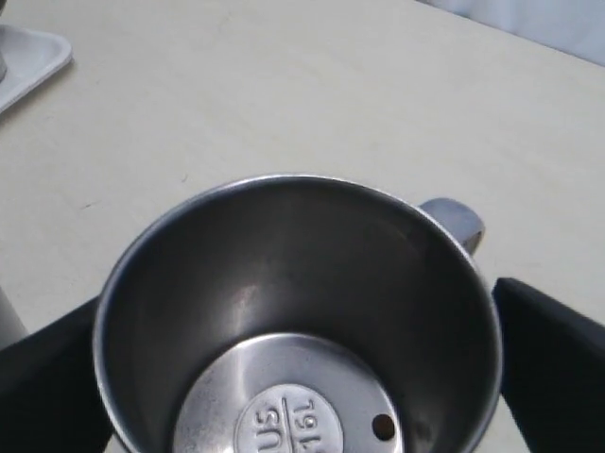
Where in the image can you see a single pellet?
[383, 427]

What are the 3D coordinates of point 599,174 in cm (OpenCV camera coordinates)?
(17.3, -1.9, 27.3)

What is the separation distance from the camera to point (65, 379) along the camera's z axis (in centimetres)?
8.4

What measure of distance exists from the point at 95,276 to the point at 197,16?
0.905ft

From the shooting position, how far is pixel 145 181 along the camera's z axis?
9.43 inches

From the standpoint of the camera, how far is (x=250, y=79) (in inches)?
12.78

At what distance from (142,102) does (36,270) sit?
13.5 cm

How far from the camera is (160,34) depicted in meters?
0.365

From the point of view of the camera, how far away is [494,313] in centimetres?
9.5

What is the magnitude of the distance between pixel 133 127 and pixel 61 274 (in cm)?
10.8

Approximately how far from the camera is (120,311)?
10.4 cm

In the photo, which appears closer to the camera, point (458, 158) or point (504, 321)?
point (504, 321)

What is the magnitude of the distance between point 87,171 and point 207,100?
0.301 feet

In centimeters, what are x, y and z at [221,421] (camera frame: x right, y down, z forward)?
(-2.0, 5.5, 12.0)

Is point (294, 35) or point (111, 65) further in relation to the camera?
point (294, 35)

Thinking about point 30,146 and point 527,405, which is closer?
point 527,405

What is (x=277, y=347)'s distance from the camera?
5.27 inches

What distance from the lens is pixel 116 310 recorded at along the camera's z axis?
0.102m
